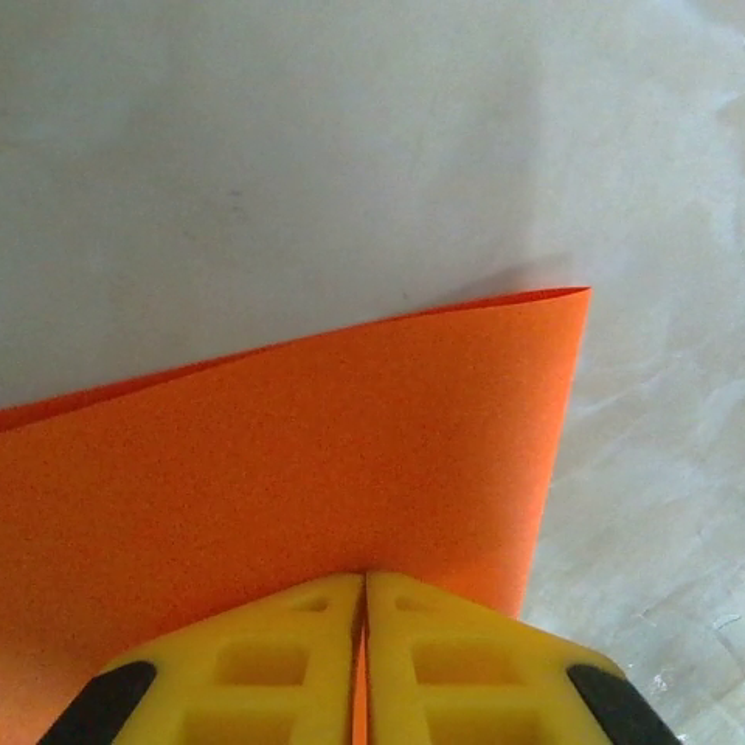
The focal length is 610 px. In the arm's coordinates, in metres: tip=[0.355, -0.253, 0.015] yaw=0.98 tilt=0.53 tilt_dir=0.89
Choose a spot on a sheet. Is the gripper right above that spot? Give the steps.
Sheet: at (258, 466)
Spot straight below the gripper: (359, 600)
Offset right in the image ~ -0.015 m
Offset up in the image ~ 0.032 m
Image right, in the arm's axes = (cos(yaw), sin(yaw)) = (cos(0.98), sin(0.98)) = (0.557, 0.830)
Image up, in the arm's axes = (-sin(yaw), cos(yaw)) = (-0.830, 0.557)
Move = offset right * image right + offset up * image up = -0.015 * (0.557, 0.830) + 0.032 * (-0.830, 0.557) = (-0.035, 0.005) m
New position = tip + move = (0.355, -0.253) + (-0.035, 0.005) = (0.320, -0.248) m
Length of the move = sqrt((-0.035)**2 + 0.005**2) = 0.035 m
Lined up (within 0.02 m)? 0.035 >= 0.02, so no
